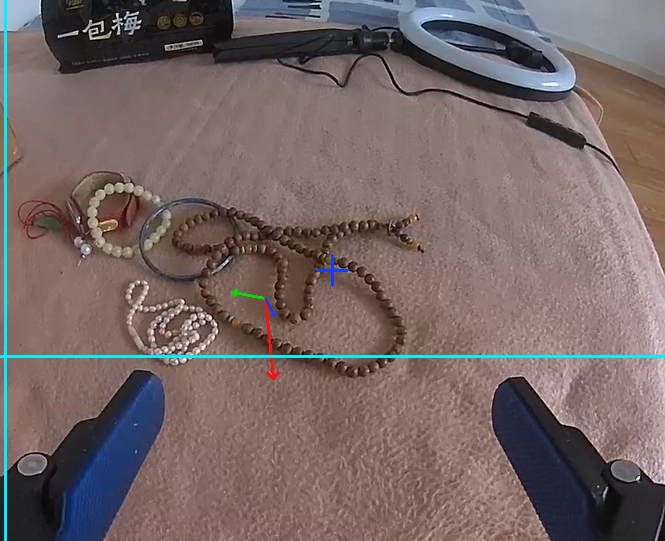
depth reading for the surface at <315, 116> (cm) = 39.6
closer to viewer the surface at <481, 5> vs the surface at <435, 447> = surface at <435, 447>
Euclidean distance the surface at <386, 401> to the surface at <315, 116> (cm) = 27.4
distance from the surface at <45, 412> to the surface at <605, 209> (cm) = 46.6
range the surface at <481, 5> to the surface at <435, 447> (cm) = 83.9
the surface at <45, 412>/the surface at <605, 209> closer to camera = surface at <45, 412>
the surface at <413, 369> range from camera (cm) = 25.0
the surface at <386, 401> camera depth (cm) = 23.5
